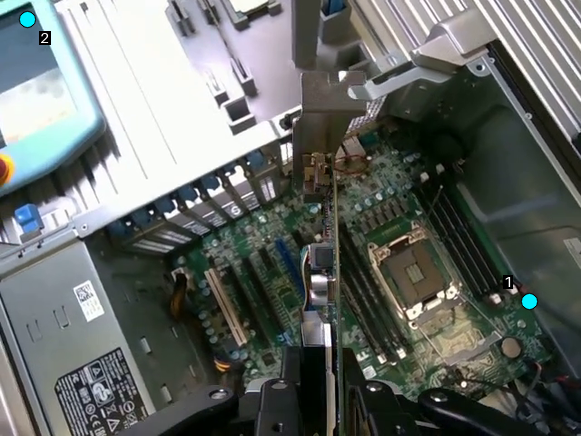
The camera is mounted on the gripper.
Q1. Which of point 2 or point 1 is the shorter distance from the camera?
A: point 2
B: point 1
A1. B

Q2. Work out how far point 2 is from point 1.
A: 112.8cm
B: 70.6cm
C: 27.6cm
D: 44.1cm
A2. B

